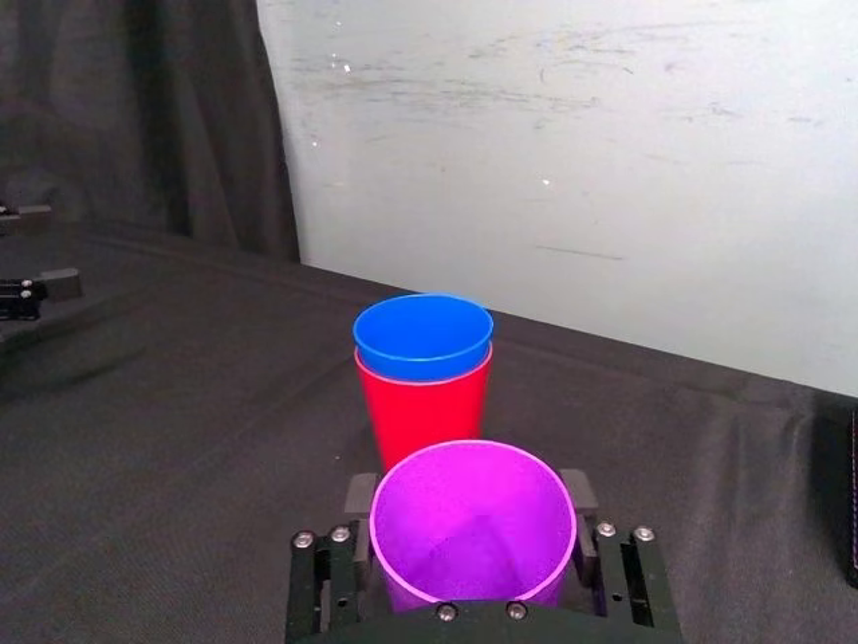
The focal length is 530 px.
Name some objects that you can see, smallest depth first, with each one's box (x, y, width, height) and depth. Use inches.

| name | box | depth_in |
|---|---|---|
| red plastic cup | [355, 346, 137, 125] | 9.1 |
| blue plastic cup | [353, 294, 140, 88] | 10.8 |

